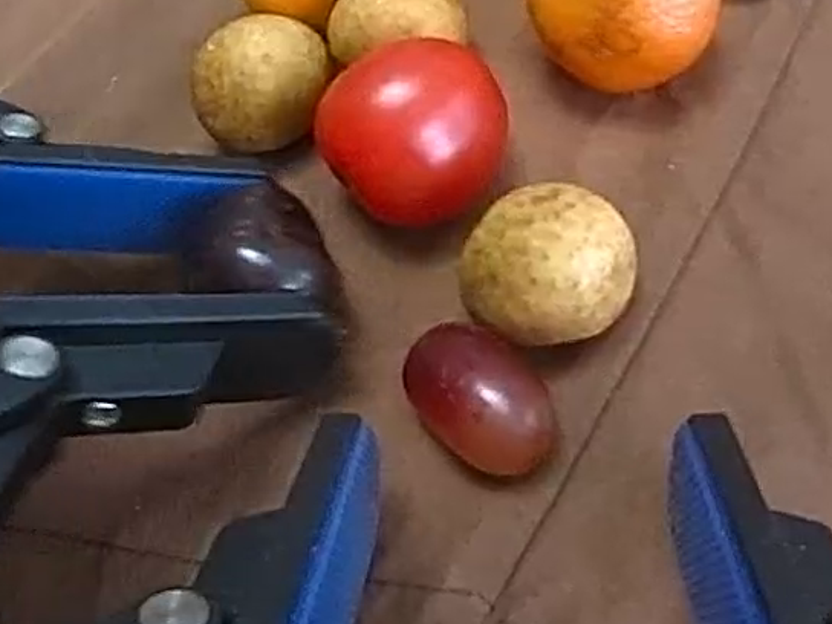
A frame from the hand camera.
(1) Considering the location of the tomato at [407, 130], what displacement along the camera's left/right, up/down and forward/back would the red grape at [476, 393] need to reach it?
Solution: Left: 1.2 centimeters; up: 3.9 centimeters; forward: 2.0 centimeters
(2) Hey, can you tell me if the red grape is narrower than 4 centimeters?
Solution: Yes
